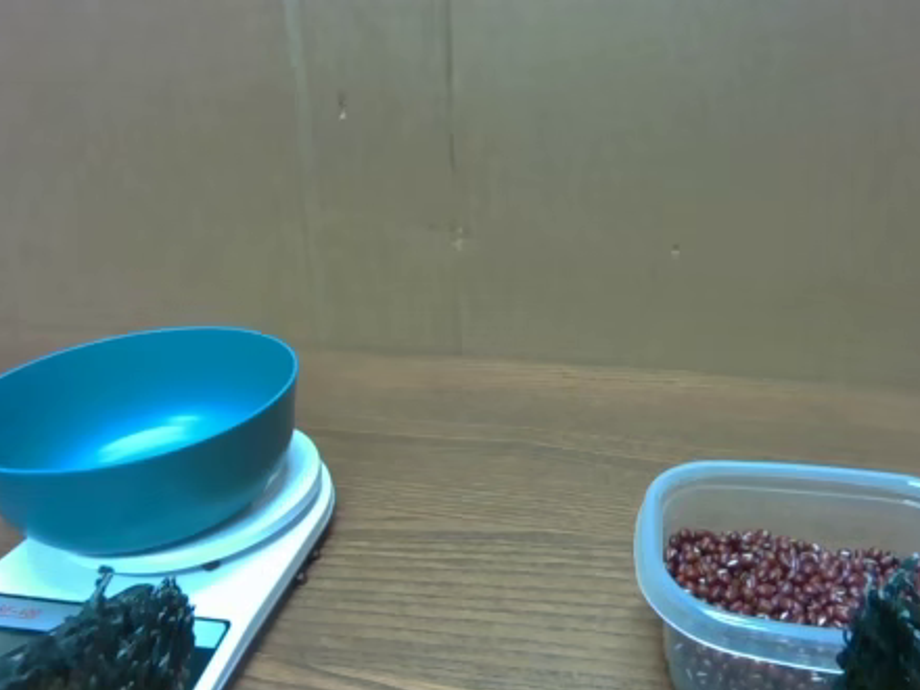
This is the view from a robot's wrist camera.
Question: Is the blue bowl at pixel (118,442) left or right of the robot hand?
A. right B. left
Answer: B

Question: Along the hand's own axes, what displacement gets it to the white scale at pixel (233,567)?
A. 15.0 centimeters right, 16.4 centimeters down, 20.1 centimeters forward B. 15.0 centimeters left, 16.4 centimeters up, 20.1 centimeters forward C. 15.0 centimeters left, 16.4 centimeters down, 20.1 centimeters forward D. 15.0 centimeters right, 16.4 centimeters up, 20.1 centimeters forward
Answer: C

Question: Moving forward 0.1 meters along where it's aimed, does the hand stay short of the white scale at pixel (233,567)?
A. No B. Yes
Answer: B

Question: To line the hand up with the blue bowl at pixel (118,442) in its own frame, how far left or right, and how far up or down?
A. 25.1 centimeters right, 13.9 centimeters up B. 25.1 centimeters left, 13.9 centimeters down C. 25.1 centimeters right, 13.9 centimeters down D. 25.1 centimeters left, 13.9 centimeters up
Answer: B

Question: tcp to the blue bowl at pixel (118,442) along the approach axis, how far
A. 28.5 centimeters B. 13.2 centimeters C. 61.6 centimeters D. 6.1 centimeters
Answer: A

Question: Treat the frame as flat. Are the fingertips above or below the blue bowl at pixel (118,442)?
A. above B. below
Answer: B

